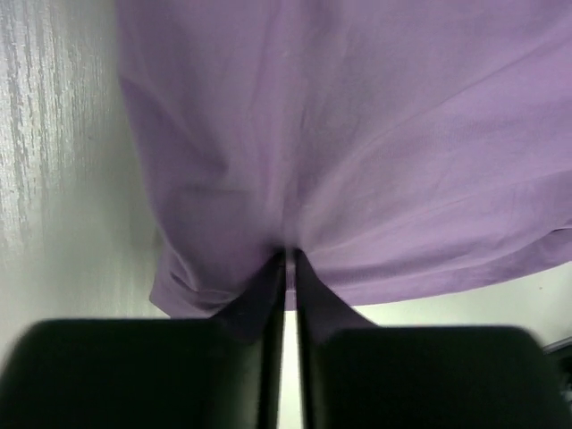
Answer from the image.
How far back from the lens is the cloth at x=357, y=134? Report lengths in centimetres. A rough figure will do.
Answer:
14 cm.
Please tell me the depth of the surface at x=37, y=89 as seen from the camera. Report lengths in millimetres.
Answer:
104 mm.
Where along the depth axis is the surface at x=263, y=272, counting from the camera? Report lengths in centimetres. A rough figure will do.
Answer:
12 cm.
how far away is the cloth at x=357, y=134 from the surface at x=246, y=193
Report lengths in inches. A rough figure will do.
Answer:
2 in.
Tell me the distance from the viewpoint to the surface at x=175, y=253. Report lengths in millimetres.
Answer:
137 mm.
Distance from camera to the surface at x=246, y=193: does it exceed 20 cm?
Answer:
No.
